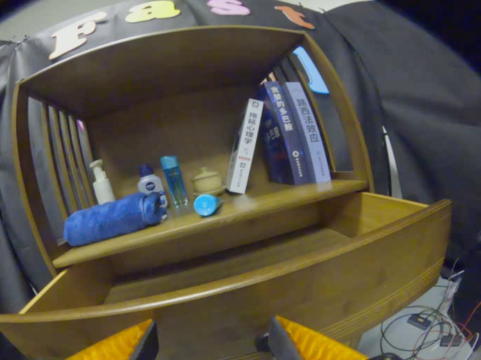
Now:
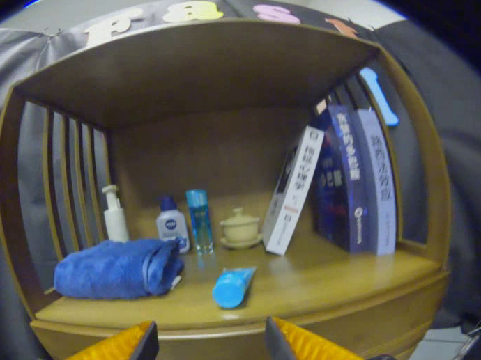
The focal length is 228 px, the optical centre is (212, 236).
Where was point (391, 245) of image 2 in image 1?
[326, 174]
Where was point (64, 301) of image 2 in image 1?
[74, 250]
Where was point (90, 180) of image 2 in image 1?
[79, 159]
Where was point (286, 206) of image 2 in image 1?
[240, 156]
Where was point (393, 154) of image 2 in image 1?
[318, 110]
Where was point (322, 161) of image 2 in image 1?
[264, 122]
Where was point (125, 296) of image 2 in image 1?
[127, 231]
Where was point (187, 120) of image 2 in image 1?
[152, 103]
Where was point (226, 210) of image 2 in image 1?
[194, 170]
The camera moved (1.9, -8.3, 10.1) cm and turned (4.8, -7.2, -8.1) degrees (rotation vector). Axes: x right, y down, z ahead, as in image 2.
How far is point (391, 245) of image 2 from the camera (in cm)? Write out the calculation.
Match in image 1: (326, 174)
Lens distortion: too large to triangulate
Depth by eye ≈ 26.6 cm
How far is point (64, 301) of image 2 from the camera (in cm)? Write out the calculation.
Match in image 1: (74, 250)
Lens distortion: too large to triangulate
Depth by eye ≈ 26.5 cm
